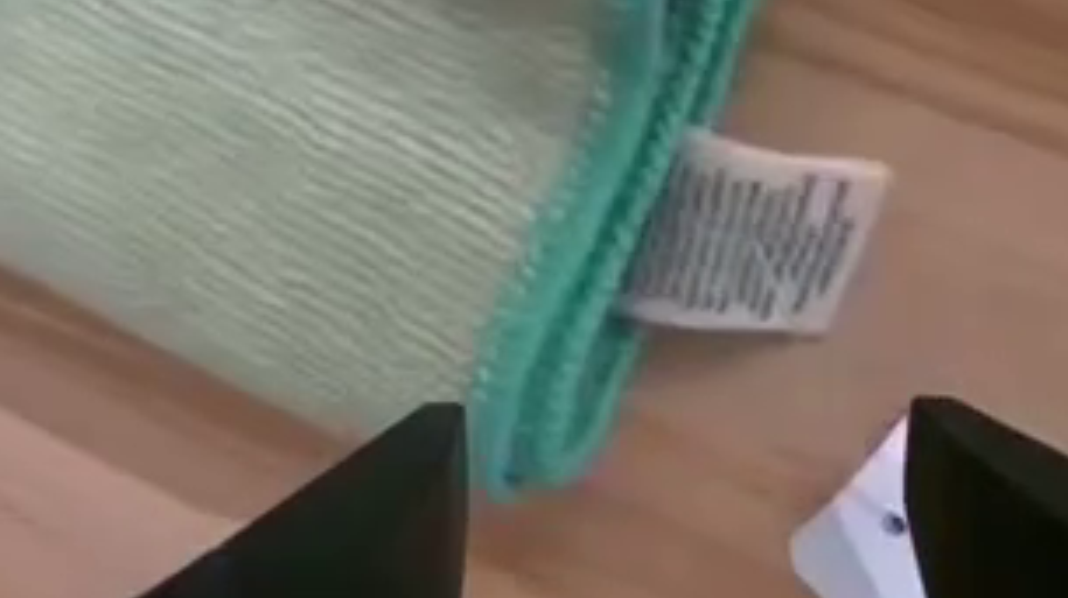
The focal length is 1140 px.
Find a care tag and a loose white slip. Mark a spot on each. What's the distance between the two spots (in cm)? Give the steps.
Care tag: at (754, 236), depth ≈ 13.5 cm
Loose white slip: at (884, 568), depth ≈ 14.5 cm
Difference in the image plane ≈ 4.6 cm
Depth difference = 14.5 − 13.5 = 1.0 cm
Straight-line distance = √(difference in the image plane² + depth difference²) = √(4.6² + 1.0²) = 4.7 cm
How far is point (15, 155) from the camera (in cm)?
14.9
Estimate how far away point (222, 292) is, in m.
0.14
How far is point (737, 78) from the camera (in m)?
0.13
